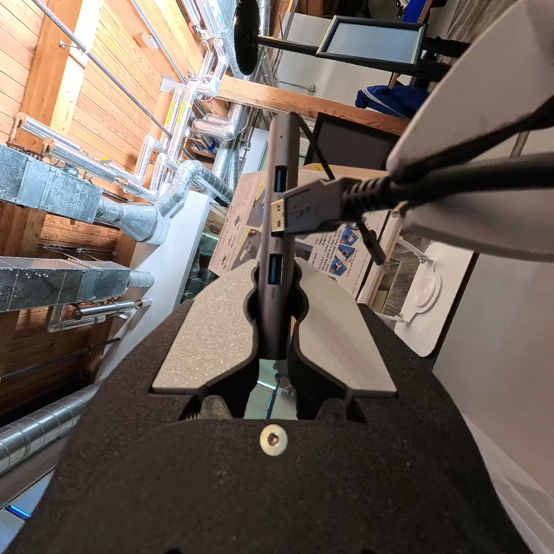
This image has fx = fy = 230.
If I'm looking through this camera, how far away is the point at (x=37, y=25)? (Unit: feet) Reply in plain English. Maybe 5.8 feet.
the point at (x=94, y=21) or the point at (x=23, y=501) nearer to camera
Reply in plain English. The point at (x=94, y=21), I think.
Judging by depth only, is the point at (x=101, y=166) nearer to the viewer than the point at (x=160, y=63)? Yes or no? yes
Please determine how far apart the point at (x=37, y=25) and the point at (x=507, y=42) are. (Unit: feet) Reply in plain English. Close to 10.3 feet.
How far is it from the point at (x=205, y=247) over to the point at (x=23, y=501)? (Unit: feet) Reply in plain English. Straight line: 11.1 feet.
What depth would a depth sensor at the camera report for the point at (x=205, y=247)? (Unit: feet) Reply in plain English. Around 13.4 feet.
